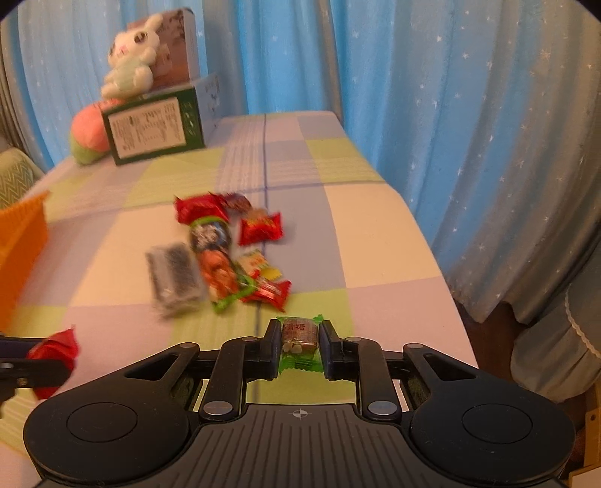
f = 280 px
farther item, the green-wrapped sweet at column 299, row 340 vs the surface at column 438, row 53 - the surface at column 438, row 53
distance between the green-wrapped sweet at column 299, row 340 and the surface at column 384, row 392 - 65 mm
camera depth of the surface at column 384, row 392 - 63 mm
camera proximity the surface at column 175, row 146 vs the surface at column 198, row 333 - the surface at column 198, row 333
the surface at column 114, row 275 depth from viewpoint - 263 mm
